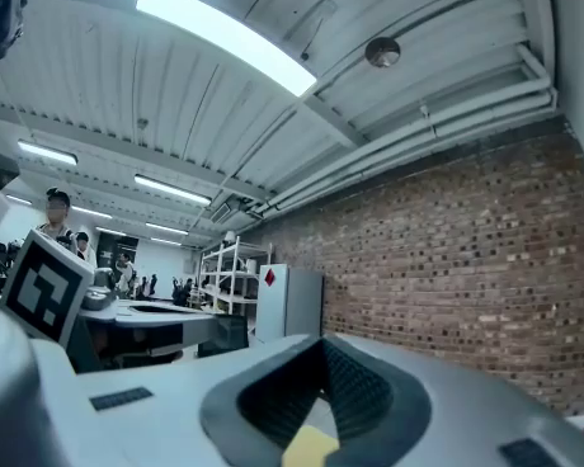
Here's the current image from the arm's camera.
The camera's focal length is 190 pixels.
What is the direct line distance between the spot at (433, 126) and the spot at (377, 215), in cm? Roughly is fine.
93 cm
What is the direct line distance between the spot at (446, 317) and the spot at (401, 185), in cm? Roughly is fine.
120 cm
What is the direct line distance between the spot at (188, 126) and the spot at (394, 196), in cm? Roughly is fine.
225 cm
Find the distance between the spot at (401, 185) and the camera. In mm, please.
1577 mm
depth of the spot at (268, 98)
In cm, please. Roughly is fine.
150 cm
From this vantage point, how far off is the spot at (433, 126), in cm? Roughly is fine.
111 cm
